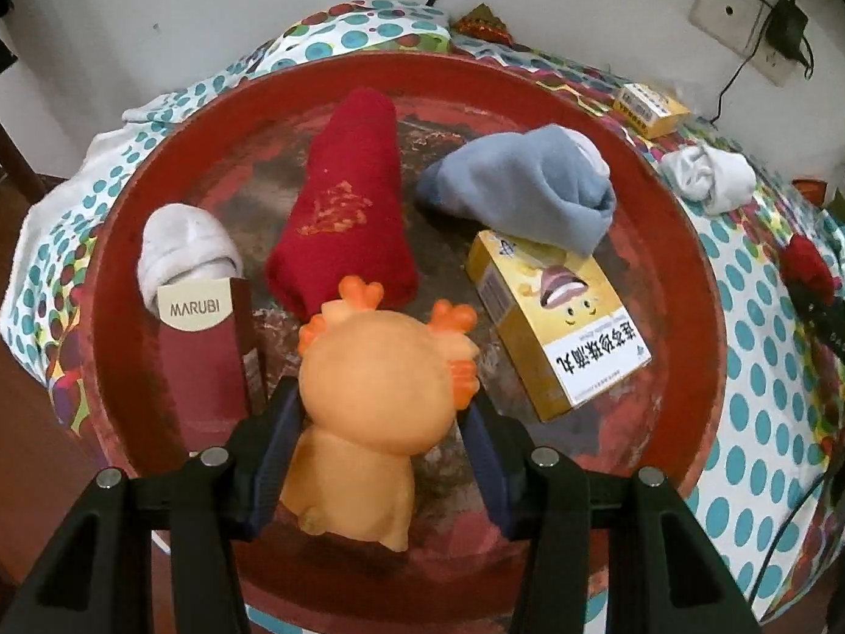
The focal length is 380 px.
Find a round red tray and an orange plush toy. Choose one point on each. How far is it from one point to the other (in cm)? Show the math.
Round red tray: at (234, 161), depth: about 22.1 cm
Orange plush toy: at (386, 381), depth: about 9.9 cm
Offset across the image: about 14.3 cm
Depth offset = 22.1 - 9.9 = 12.2 cm
Distance = sqrt(offset across the image^2 + depth offset^2) = sqrt(14.3^2 + 12.2^2) = 18.8 cm
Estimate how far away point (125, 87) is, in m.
0.55
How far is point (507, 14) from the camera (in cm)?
31.8
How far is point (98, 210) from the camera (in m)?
0.37
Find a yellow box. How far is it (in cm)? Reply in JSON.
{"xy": [566, 329], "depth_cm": 13.5}
